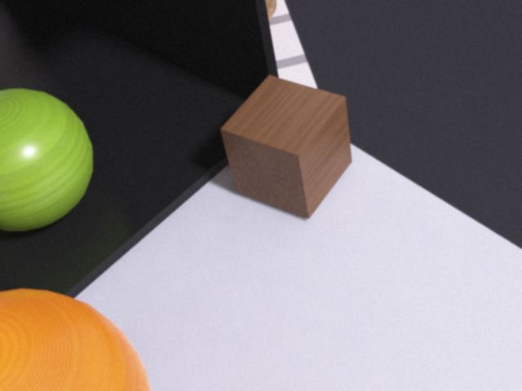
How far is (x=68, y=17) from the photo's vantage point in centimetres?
48.0

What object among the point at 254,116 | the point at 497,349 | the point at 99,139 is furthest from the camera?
the point at 99,139

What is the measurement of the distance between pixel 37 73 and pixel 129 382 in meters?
0.244

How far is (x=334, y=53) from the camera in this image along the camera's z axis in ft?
4.919

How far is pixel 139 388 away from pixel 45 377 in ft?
0.111

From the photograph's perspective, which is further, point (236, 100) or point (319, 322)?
point (236, 100)

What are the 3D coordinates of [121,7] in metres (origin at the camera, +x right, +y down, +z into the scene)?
(-0.073, -0.098, 0.433)

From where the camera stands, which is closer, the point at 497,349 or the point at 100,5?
the point at 497,349

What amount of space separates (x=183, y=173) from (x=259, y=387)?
4.44 inches

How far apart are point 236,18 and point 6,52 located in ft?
0.541

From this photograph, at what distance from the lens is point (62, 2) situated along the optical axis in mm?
478

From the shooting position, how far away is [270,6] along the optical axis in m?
0.451

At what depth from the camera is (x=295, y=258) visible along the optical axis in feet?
1.121

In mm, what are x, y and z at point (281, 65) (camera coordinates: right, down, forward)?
(11, -67, 427)

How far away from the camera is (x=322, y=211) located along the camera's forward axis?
35.7cm

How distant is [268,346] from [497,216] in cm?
93.2

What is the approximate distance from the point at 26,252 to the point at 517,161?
40.13 inches

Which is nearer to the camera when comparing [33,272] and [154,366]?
[154,366]

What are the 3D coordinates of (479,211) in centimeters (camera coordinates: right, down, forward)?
(31.3, 2.3, 119.5)

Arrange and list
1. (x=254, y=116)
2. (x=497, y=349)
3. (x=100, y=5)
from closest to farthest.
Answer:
(x=497, y=349)
(x=254, y=116)
(x=100, y=5)

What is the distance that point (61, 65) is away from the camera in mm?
448

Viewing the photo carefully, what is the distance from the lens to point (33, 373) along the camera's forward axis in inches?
9.15

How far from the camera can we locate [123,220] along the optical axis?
1.184 feet
